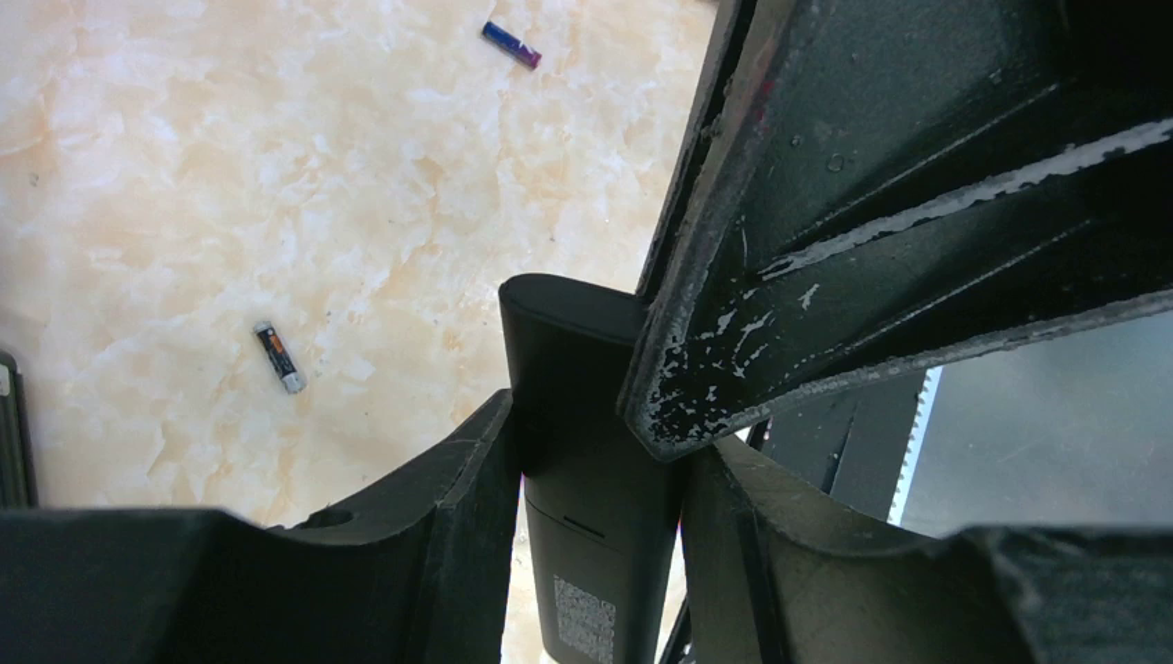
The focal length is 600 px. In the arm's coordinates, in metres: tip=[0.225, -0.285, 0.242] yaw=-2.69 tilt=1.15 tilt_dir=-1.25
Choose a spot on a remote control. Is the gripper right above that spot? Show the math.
Remote control: pixel (592, 415)
Spot straight below the gripper: (596, 409)
Offset right in the picture ≈ -0.011 m
Offset up in the picture ≈ -0.006 m
Picture right, in the arm's axes = (cos(yaw), sin(yaw)) = (cos(-2.69), sin(-2.69)) = (-0.900, -0.436)
Picture up, in the arm's axes = (-sin(yaw), cos(yaw)) = (0.436, -0.900)
Move = offset right × picture right + offset up × picture up = -0.011 × (-0.900, -0.436) + (-0.006) × (0.436, -0.900) = (0.007, 0.010) m
New position = tip + move = (0.225, -0.285) + (0.007, 0.010) = (0.232, -0.275) m
Distance to move = √(0.007² + 0.010²) = 0.012 m
Lined up (within 0.02 m)? 0.012 < 0.02, so yes
